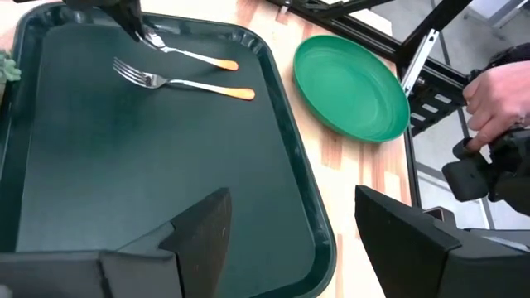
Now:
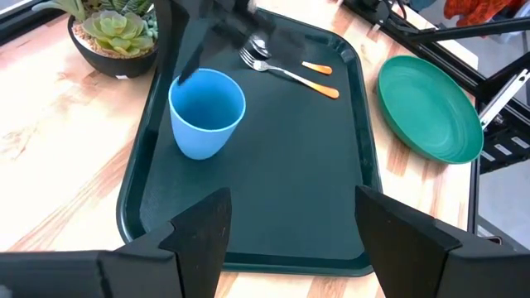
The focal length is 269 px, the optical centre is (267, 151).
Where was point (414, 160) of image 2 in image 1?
[348, 146]
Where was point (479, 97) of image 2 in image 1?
[399, 62]
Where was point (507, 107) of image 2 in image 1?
[424, 67]
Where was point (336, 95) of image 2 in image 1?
[252, 96]
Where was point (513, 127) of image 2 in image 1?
[434, 86]
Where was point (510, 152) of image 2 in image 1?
[436, 109]
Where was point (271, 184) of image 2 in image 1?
hidden
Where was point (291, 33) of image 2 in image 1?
[186, 34]
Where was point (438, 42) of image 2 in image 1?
[350, 14]
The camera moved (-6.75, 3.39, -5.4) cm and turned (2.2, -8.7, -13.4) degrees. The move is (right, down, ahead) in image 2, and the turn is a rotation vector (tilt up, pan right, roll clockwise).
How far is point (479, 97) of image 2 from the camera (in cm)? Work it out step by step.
In image 1: (399, 62)
Lens distortion: small
Corrected for the turn = (399, 62) rotated by (-2.2, 8.7, 13.4) degrees = (470, 106)
Shift in x = 470 − 479 = -9 px, too small to triangulate
Depth ≈ 67.8 cm
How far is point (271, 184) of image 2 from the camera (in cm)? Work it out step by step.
In image 1: hidden, so can't triangulate
Depth ≈ 37.8 cm
